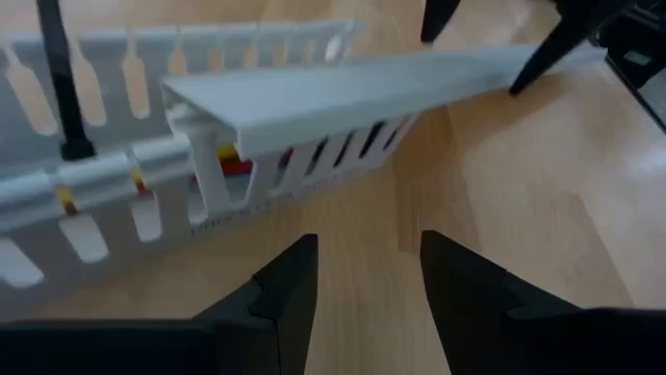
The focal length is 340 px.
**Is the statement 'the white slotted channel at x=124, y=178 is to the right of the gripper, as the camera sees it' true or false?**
false

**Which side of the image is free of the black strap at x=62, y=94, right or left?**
right

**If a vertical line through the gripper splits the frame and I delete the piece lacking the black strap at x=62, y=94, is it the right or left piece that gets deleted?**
right

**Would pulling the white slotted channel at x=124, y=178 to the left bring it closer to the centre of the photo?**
no

